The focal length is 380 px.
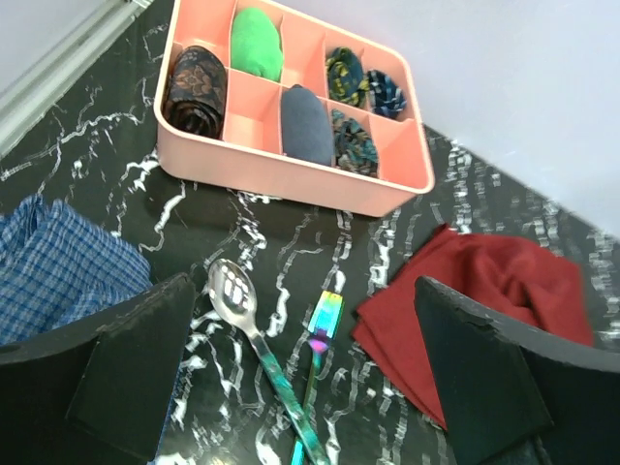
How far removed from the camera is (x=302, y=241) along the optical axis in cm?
43.1

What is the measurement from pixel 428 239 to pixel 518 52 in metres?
0.276

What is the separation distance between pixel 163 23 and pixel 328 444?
530 mm

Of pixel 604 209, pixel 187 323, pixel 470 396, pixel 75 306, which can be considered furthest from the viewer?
pixel 604 209

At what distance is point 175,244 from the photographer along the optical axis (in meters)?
0.368

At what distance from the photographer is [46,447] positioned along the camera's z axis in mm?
67

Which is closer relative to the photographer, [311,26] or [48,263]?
[48,263]

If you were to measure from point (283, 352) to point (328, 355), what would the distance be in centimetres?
5.0

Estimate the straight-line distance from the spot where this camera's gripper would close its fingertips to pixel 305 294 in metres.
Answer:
0.258

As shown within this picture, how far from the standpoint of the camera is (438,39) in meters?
0.511

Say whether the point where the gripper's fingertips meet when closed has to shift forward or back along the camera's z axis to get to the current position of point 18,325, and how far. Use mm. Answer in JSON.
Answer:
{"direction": "forward", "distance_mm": 55}

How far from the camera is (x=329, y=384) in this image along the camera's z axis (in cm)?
37.3

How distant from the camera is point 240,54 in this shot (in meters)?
0.413

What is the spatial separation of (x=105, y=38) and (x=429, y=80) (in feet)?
1.435

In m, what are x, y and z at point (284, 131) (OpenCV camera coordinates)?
(-0.028, -0.108, 0.390)

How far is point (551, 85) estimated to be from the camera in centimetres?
52.4

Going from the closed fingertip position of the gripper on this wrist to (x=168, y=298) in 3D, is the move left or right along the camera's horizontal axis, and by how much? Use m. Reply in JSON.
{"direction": "left", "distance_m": 0.043}

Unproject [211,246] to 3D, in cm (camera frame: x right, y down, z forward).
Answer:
(-10.1, 1.1, 38.2)

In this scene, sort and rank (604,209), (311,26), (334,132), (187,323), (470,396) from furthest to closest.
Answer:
(604,209), (311,26), (334,132), (187,323), (470,396)

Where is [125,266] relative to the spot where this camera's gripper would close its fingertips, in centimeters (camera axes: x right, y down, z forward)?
(-13.7, 0.4, 13.1)

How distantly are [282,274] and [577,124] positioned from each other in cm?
50.6

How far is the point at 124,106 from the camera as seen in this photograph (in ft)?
1.339

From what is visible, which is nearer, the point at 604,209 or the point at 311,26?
the point at 311,26

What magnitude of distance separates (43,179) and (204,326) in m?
0.199

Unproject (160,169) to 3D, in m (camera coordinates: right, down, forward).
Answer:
(-0.158, -0.070, 0.394)

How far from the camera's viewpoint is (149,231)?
0.362 meters

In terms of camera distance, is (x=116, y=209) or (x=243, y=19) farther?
(x=243, y=19)
